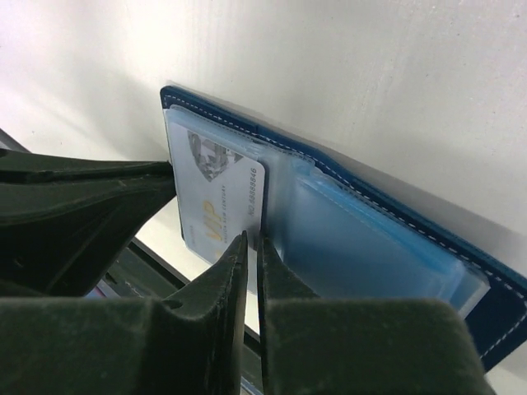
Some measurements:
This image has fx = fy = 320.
With the gripper at the image centre, which of its sides is less likely to bump the card holder near (354, 243), left or right?
=> left
If a printed copy of the photo were rotated by 180 degrees once, where would the card holder near (354, 243) be, right or left?
=> left
